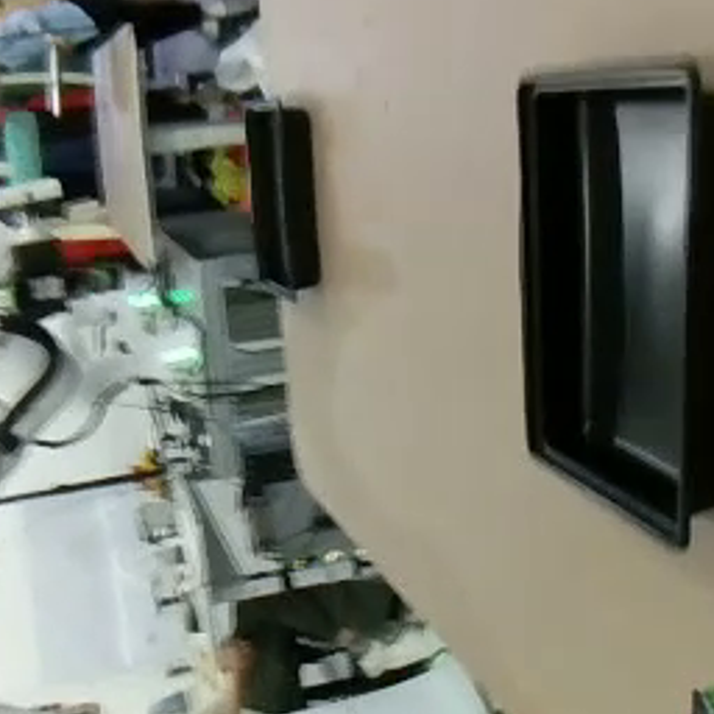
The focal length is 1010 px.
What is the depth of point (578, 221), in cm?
47.9
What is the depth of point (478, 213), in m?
0.596
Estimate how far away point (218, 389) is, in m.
2.628
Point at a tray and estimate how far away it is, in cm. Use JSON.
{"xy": [628, 152], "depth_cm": 43.6}
